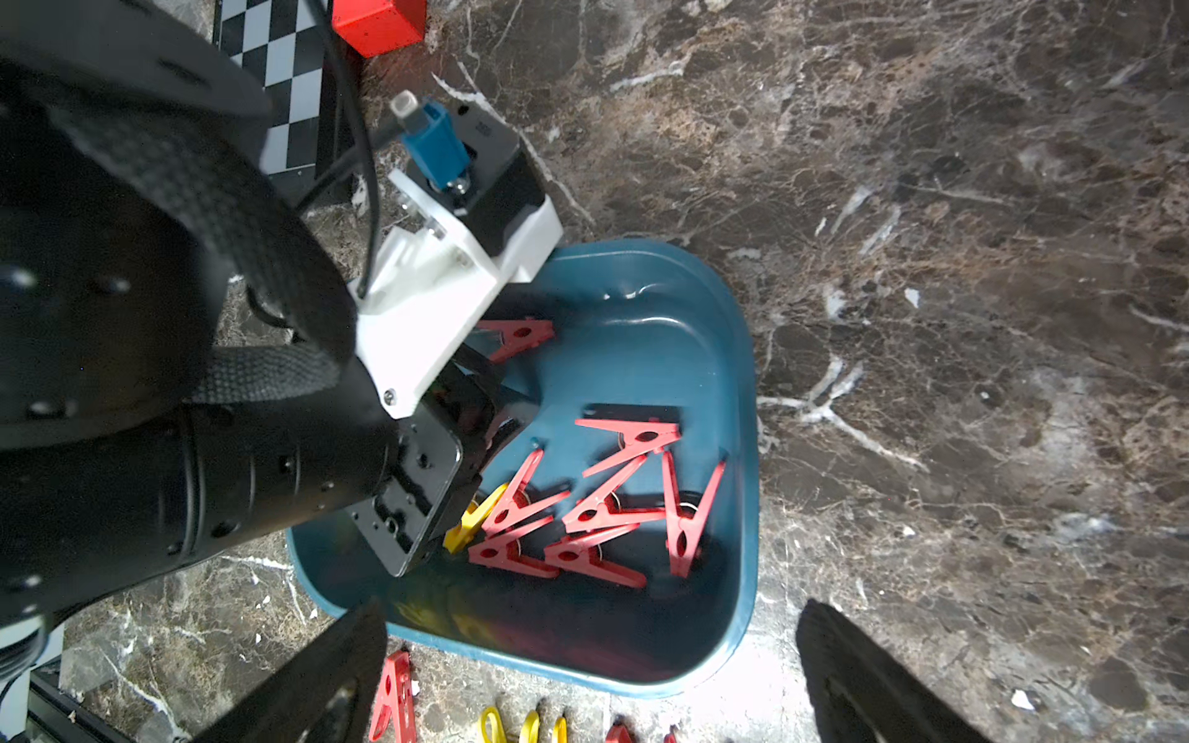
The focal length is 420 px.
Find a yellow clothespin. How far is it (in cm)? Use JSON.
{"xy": [456, 545], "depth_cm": 25.2}
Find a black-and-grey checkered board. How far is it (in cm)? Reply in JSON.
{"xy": [266, 34], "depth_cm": 31.9}
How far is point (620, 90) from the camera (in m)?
0.243
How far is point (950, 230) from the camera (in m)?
0.183
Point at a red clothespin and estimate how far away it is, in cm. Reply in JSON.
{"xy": [576, 555], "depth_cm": 22.8}
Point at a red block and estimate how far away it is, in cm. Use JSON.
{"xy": [378, 26], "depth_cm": 29.0}
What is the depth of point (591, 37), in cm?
25.1
